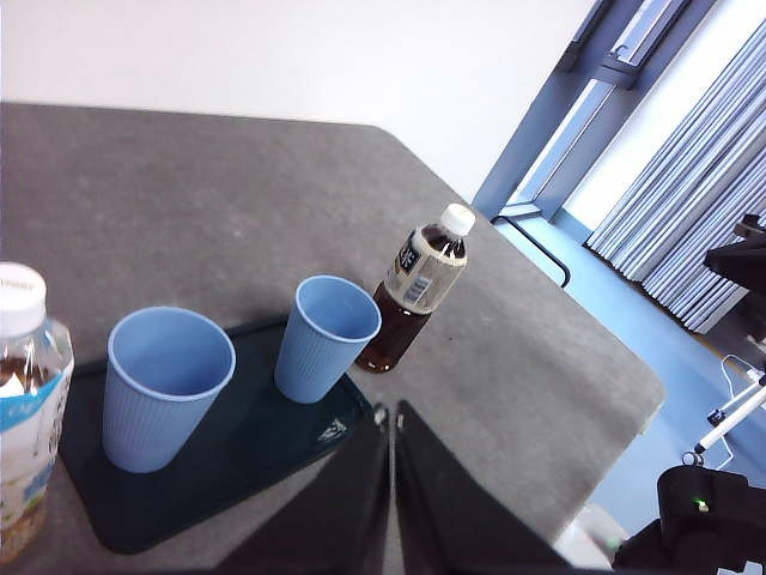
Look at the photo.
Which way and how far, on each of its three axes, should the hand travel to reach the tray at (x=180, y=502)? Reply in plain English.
Approximately 16.2 cm left, 22.6 cm down and 22.7 cm forward.

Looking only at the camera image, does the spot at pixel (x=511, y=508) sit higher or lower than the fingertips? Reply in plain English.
In the camera image, the spot at pixel (x=511, y=508) appears lower than the fingertips.

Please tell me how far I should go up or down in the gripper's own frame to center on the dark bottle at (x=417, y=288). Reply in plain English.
The gripper's vertical error to the dark bottle at (x=417, y=288), expressed in its own frame, is 11.8 cm down.

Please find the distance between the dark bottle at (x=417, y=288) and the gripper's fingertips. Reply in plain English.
The fingertips are 41.9 cm from the dark bottle at (x=417, y=288).

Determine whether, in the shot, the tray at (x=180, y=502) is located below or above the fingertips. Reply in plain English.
The tray at (x=180, y=502) appears below the fingertips in the shot.

